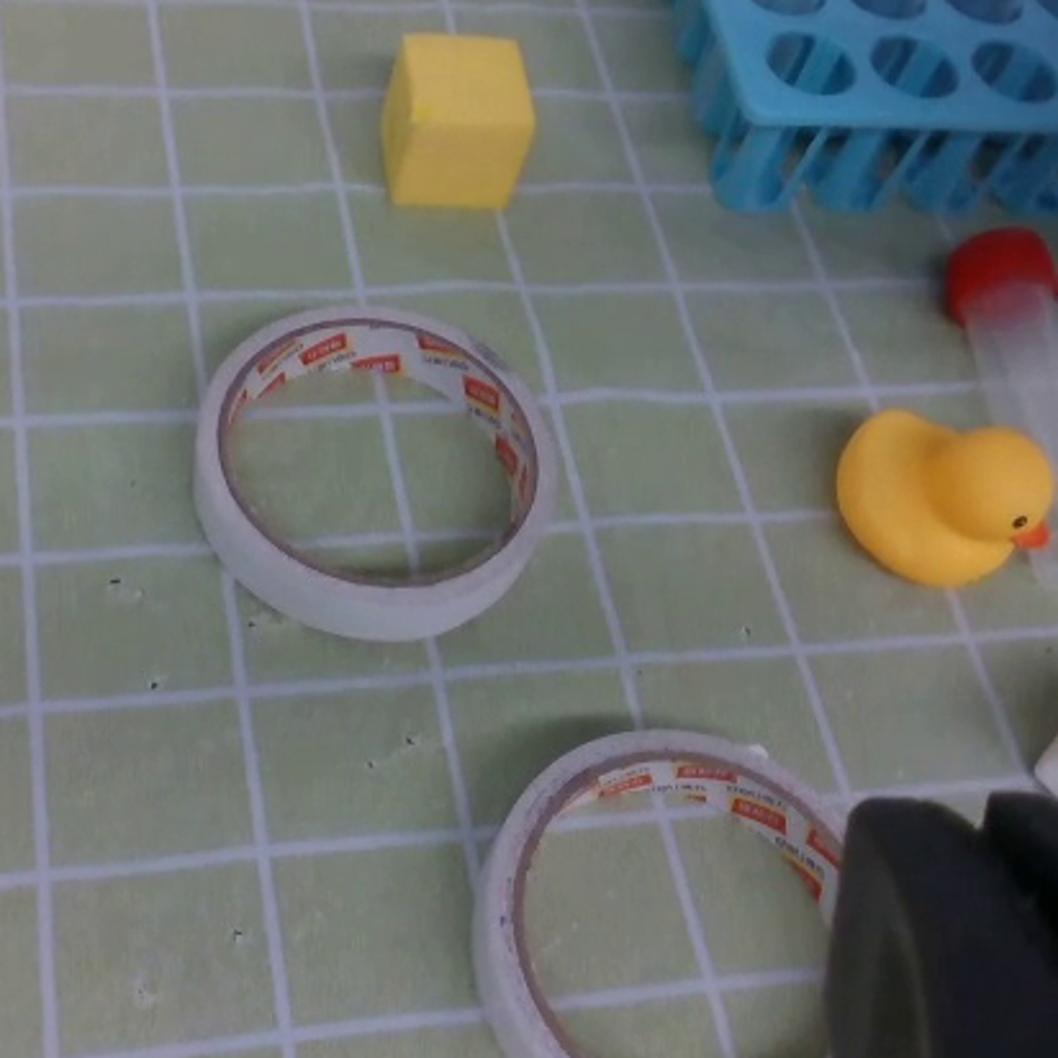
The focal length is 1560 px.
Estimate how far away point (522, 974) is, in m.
0.34
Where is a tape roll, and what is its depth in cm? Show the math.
Location: (360, 340)
Edges: (196, 472), (555, 472)
Span in pixels = 555 - 196 = 359 px
Real span: about 9.7 cm
Distance = focal length * real span / span in pixels = 1560 * 9.7 / 359 = 42.2 cm
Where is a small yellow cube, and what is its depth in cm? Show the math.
Location: (458, 116)
Edges: (455, 207), (463, 38)
Span in pixels = sqrt((463 - 455)^2 + (207 - 38)^2) = 169 px
Real span: about 5.1 cm
Distance = focal length * real span / span in pixels = 1560 * 5.1 / 169 = 47.1 cm
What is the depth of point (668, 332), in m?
0.48
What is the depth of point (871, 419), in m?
0.44
